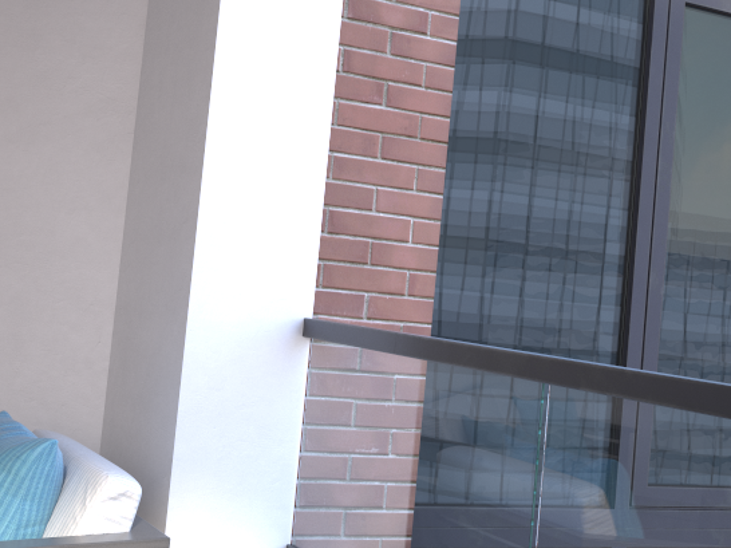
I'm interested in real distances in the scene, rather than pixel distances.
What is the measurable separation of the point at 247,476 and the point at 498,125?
142 cm

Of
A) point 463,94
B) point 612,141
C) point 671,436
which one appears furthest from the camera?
point 612,141

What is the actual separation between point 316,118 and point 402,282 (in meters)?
0.51

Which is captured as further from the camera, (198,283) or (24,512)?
(198,283)

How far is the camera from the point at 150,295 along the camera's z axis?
321 cm

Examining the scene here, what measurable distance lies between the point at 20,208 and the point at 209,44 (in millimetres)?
948

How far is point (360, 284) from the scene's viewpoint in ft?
10.5

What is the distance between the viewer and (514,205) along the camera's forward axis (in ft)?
12.5

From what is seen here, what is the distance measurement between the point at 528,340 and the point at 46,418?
1.52 meters

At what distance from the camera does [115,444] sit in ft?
11.0

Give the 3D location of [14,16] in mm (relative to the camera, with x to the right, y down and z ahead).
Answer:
(-1099, -803, 3601)

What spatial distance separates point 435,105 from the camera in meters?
3.31

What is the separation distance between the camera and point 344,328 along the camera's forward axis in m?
2.93

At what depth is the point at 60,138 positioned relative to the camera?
3.54 m

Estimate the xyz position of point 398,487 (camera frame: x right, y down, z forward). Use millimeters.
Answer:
(70, 472, 2698)

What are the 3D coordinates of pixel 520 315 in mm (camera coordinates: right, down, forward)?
(487, 129, 3846)

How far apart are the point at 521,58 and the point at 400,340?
4.79 ft

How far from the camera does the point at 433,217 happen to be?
3.31 meters

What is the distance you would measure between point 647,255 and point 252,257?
1.59m

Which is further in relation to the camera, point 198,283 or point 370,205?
point 370,205

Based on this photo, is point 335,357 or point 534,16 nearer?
point 335,357

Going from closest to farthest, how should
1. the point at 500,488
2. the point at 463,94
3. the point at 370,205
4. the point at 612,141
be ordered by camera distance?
the point at 500,488 → the point at 370,205 → the point at 463,94 → the point at 612,141

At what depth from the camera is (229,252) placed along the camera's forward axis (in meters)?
3.01
